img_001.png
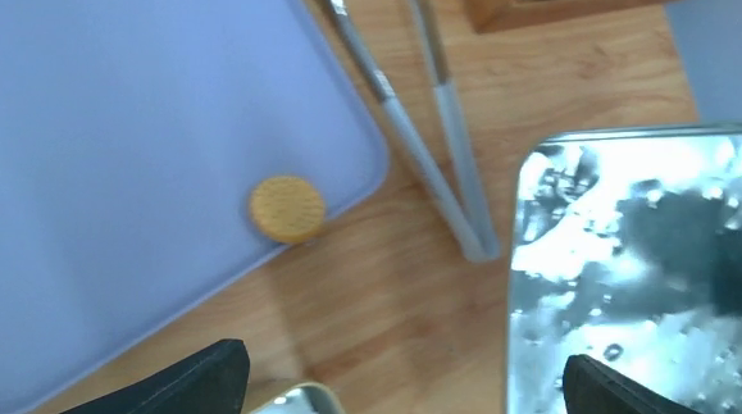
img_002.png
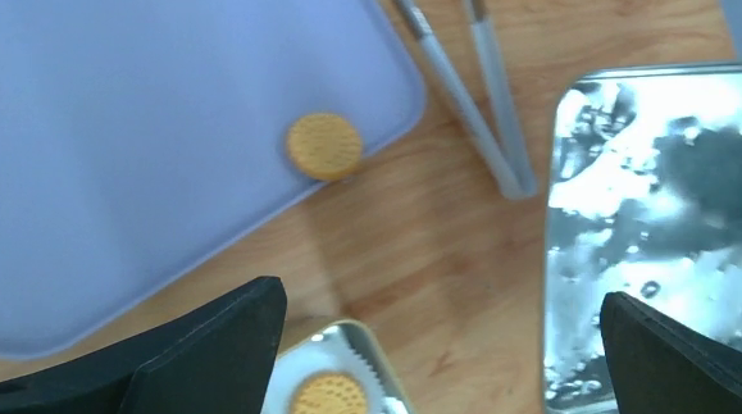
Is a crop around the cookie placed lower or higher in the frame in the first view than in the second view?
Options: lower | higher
lower

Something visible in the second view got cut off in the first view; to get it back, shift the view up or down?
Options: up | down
down

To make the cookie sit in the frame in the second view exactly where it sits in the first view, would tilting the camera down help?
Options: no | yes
no

